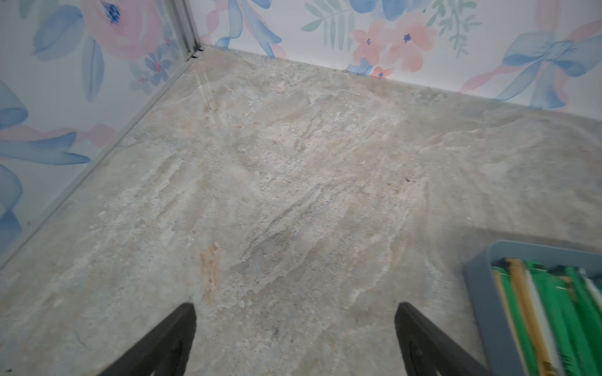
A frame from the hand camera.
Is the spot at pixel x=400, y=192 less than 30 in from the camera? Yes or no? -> yes
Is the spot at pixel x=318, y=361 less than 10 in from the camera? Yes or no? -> yes
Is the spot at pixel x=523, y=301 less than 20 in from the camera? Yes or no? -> yes
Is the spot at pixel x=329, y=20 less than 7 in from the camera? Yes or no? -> no
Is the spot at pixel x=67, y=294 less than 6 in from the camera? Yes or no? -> no
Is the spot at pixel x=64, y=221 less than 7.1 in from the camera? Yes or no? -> no
